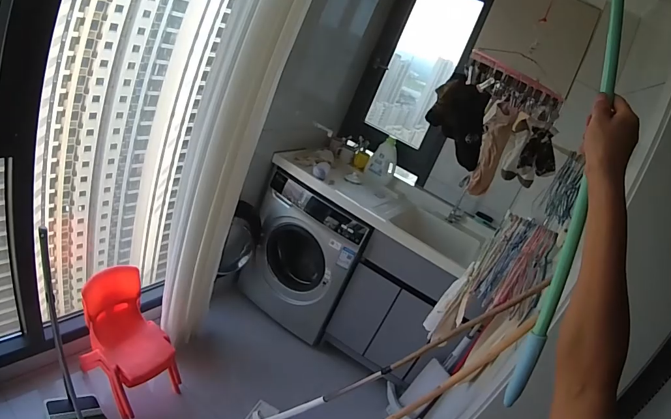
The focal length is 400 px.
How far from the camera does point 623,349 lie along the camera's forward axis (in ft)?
1.09

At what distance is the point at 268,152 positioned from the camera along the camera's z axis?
199.1cm

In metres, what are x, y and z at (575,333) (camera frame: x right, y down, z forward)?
(0.250, 0.144, 0.361)

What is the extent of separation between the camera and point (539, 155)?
0.98m

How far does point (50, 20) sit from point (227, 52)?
592mm

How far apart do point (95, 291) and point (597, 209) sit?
144.7 centimetres

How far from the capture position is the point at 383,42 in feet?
7.27

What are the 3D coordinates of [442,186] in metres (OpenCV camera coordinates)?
(0.621, -0.126, 2.270)

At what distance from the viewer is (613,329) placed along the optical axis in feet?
1.11

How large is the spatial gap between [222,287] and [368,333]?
858 millimetres

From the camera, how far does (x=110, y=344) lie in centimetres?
125.7

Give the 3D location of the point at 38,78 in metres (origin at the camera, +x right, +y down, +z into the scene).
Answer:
(-0.820, -0.306, 0.822)

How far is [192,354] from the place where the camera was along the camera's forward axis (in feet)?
5.79

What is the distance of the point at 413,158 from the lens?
218.8cm

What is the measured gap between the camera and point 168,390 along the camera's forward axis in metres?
1.54

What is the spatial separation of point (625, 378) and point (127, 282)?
5.205 feet

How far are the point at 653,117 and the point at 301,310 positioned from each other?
1.83m

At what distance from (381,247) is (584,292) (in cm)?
151.3
